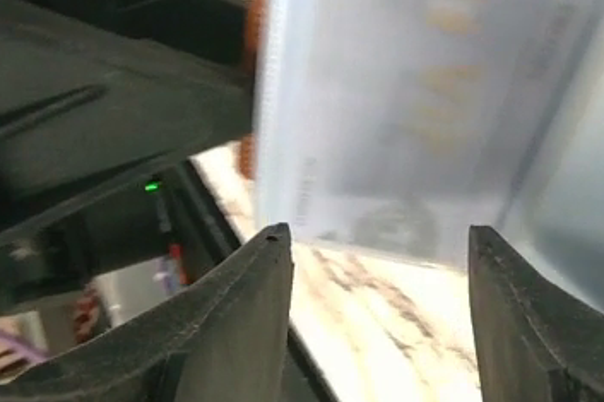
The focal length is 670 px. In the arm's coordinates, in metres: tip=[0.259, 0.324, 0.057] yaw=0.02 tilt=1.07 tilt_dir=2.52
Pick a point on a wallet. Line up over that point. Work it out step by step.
Wallet: pixel (479, 48)
Spot straight below the gripper: (455, 216)
Gap right in the image ≈ 0.015 m
Gap up in the image ≈ 0.043 m
Image right, in the arm's axes = (cos(yaw), sin(yaw)) = (cos(0.02), sin(0.02)) = (1.000, 0.020)
Image up, in the arm's axes = (-sin(yaw), cos(yaw)) = (-0.020, 1.000)
Move = gap right · image right + gap up · image up = 0.015 · (1.000, 0.020) + 0.043 · (-0.020, 1.000) = (0.014, 0.043) m
Goal = tip + move = (0.259, 0.324) + (0.014, 0.043) = (0.273, 0.367) m
Distance to move = √(0.014² + 0.043²) = 0.045 m
Lined up already (within 0.02 m)? 0.045 ≥ 0.02, so no
